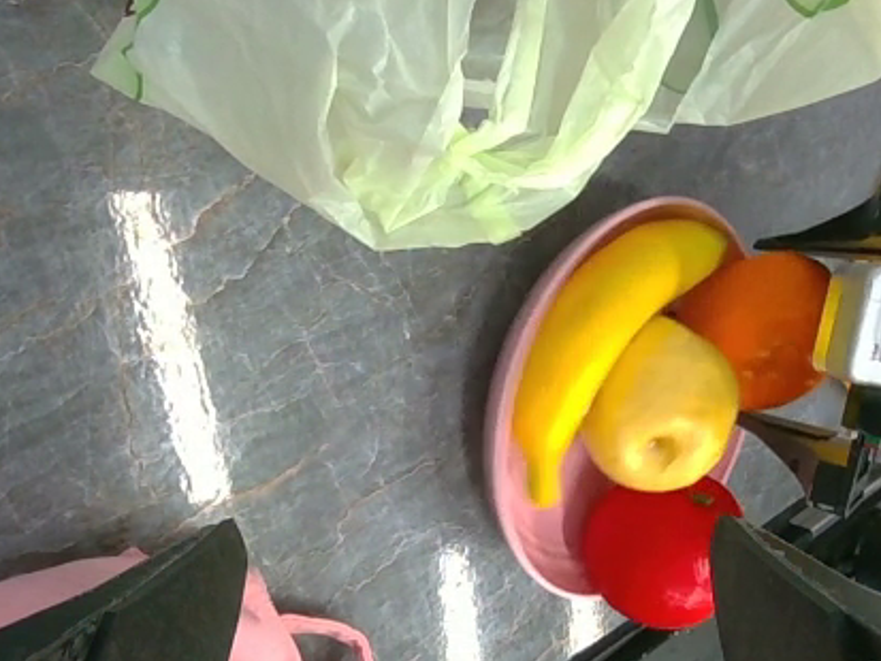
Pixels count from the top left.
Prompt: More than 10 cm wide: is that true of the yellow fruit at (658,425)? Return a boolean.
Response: false

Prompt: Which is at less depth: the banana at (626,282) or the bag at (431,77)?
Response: the bag

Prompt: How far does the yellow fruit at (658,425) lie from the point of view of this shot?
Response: about 35.2 cm

